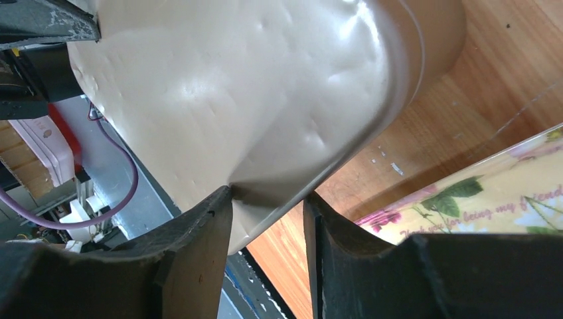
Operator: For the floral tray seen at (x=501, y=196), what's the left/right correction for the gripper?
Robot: Right 10.1 centimetres
